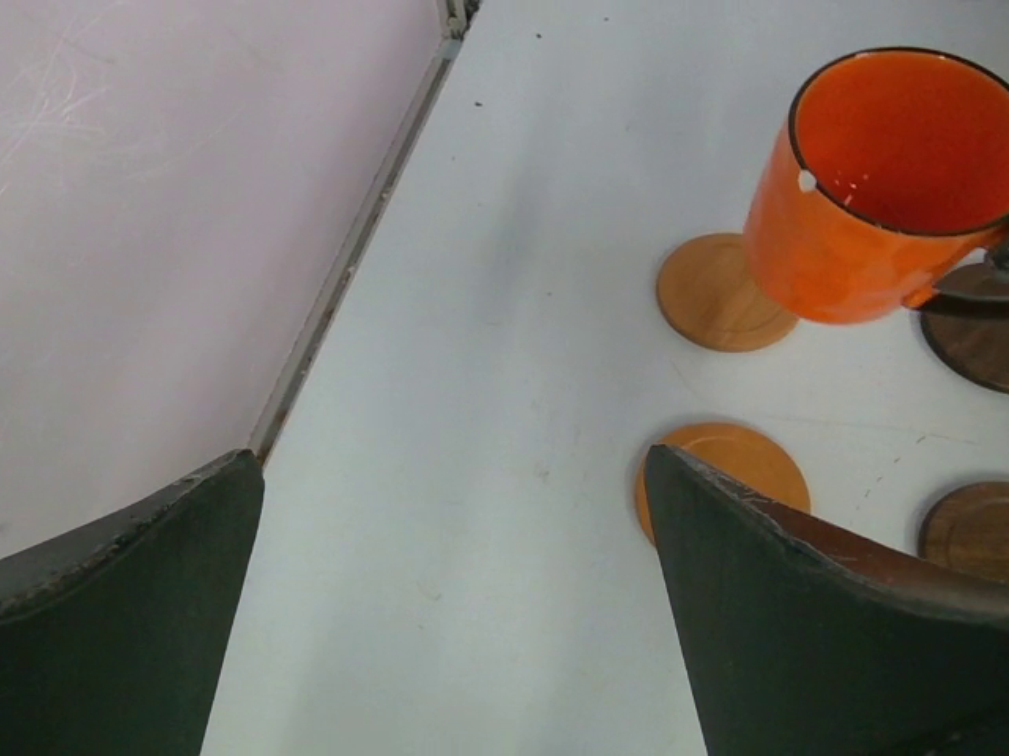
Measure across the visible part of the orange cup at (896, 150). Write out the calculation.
True size ≈ 10.2 cm
Edges: (892, 47), (902, 304)
Size in pixels = √((902 - 892)² + (304 - 47)²) = 257 px
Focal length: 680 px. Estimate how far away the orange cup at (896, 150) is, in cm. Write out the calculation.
Depth = focal length · true size / size in pixels = 680 · 10.2 / 257 = 27.0 cm
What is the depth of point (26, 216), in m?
0.301
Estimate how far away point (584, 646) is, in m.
0.347
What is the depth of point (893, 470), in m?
0.362
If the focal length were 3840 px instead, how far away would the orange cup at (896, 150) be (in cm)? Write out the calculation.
Depth = focal length · true size / size in pixels = 3840 · 10.2 / 257 = 152.4 cm
